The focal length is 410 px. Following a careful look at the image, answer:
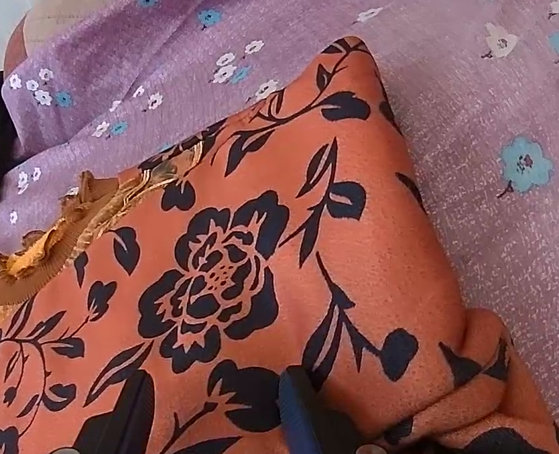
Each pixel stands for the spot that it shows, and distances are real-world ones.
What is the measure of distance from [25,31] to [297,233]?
1.791 ft

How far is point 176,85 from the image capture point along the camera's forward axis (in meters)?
0.364

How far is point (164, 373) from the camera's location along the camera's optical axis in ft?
0.440

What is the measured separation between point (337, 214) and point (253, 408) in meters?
0.064

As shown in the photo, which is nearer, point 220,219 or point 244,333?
point 244,333

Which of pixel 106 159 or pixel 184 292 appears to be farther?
pixel 106 159

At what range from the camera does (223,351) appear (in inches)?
5.13

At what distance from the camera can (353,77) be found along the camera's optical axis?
162 millimetres

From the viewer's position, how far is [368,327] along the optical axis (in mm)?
103

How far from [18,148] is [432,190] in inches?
22.26

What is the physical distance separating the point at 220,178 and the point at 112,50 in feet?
1.141

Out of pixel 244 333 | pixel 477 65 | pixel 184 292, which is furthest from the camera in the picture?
pixel 477 65

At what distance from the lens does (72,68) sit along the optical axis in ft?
1.412

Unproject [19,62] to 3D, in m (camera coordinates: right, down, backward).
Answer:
(-0.342, -0.239, -0.451)

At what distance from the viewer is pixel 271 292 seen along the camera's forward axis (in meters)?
0.134

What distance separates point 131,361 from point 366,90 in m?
0.140

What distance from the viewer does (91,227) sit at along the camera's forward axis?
23.8 centimetres

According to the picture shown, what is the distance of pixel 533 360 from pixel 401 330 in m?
0.041

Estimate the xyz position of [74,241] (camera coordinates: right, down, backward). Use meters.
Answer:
(-0.131, 0.008, -0.243)

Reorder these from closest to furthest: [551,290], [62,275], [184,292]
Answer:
[551,290]
[184,292]
[62,275]

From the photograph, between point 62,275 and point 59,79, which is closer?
point 62,275

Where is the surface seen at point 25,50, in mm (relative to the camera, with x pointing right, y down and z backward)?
(-327, -251, -443)

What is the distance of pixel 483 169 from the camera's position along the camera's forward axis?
141 mm
